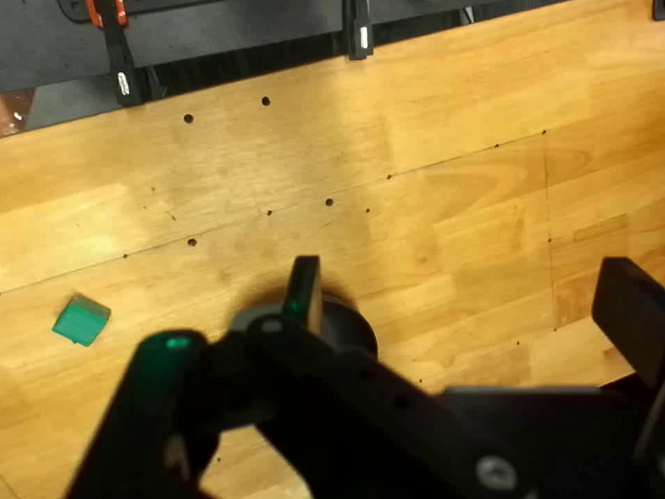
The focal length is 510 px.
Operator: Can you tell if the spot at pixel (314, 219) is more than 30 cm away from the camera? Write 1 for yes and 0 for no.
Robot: 1
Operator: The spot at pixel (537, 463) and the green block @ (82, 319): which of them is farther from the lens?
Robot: the green block @ (82, 319)
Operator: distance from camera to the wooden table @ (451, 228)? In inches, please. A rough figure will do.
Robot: 25 in
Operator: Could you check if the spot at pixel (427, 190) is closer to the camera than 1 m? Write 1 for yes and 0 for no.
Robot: 1
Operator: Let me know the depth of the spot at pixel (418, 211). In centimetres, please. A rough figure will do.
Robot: 62 cm
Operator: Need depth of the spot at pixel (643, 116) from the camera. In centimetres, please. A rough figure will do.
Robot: 65 cm
